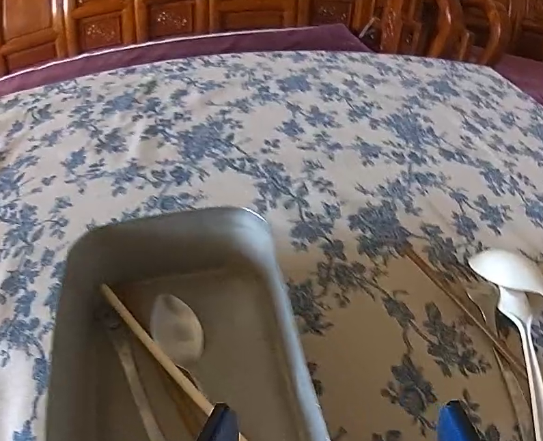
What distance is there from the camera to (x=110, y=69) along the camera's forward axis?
3.186 feet

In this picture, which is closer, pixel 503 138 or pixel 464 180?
pixel 464 180

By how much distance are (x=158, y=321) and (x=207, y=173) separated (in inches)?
6.97

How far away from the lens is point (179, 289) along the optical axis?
27.3 cm

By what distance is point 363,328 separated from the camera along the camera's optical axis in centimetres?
25.1

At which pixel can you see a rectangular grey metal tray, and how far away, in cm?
(255, 376), 22.5 cm

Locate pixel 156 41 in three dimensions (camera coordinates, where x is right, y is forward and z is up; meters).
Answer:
(-0.345, 1.118, 0.527)

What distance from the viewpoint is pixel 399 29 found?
37.82 inches

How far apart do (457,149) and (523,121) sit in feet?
0.647

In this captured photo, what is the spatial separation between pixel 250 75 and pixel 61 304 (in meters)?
0.457

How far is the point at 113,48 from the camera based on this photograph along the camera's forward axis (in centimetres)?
112.3

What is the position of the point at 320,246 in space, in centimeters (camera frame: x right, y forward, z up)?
(3.6, 30.8, -1.9)

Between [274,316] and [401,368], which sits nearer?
[401,368]

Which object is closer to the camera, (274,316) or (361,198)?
(274,316)

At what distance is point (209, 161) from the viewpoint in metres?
0.388

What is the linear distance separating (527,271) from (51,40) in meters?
1.370

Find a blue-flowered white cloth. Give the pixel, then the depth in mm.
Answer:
[272,149], 415 mm

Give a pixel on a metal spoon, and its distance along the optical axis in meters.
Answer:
[180,330], 0.235 meters

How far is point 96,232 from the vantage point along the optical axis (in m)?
0.243

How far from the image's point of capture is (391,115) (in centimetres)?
49.0
